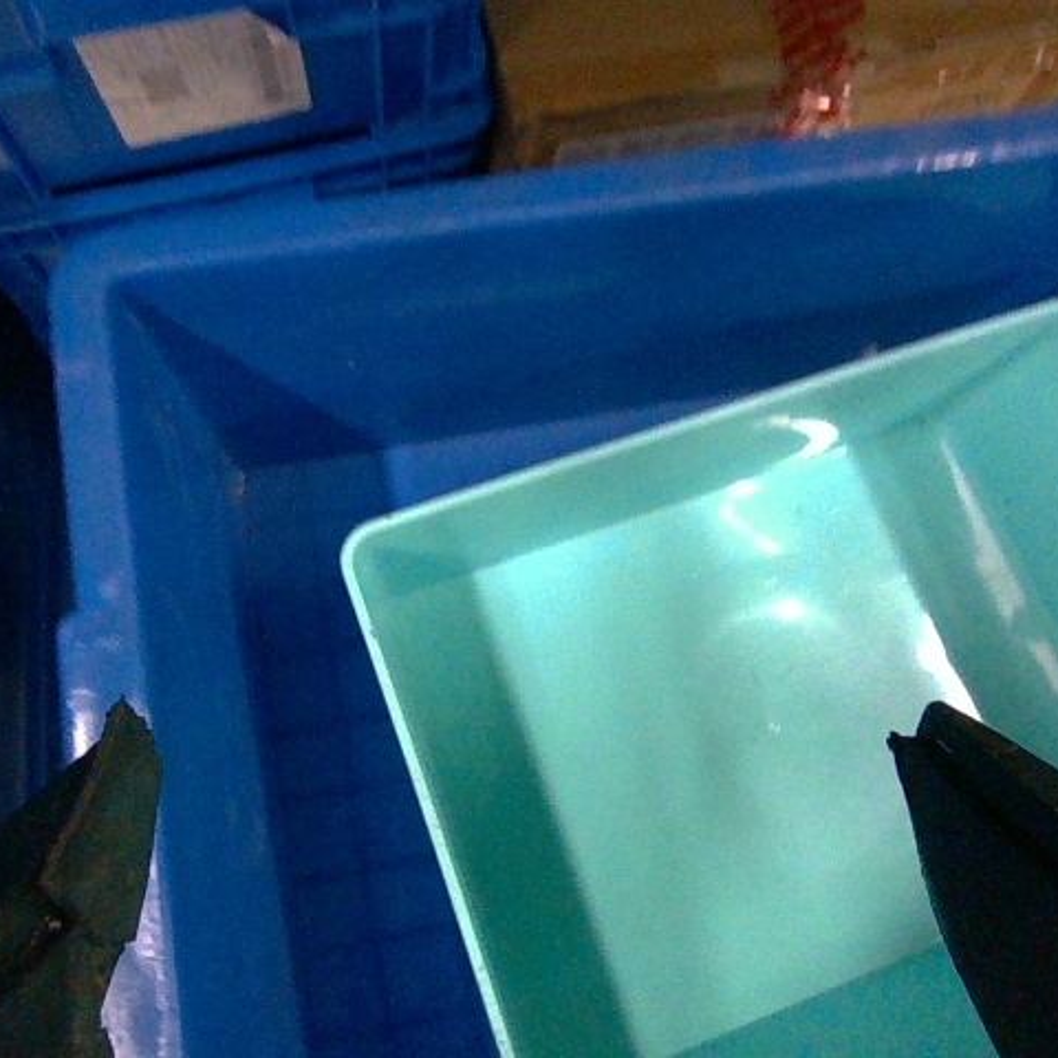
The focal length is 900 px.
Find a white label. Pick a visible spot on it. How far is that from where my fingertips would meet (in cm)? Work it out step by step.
Where the fingertips would meet: at (532, 751), depth ≈ 10.0 cm
White label: at (190, 73), depth ≈ 40.8 cm
Ahead = object depth − fingertip depth = 40.8 − 10.0 = 30.8 cm
Right of the fingertips ≈ -13.0 cm
Down from the fingertips ≈ -24.1 cm
Distance = √(ahead² + right² + down²) = √(30.8² + (-13.0)² + (-24.1)²) = 41.2 cm
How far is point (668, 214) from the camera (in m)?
0.283
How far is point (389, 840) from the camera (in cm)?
38.5
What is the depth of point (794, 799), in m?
0.398
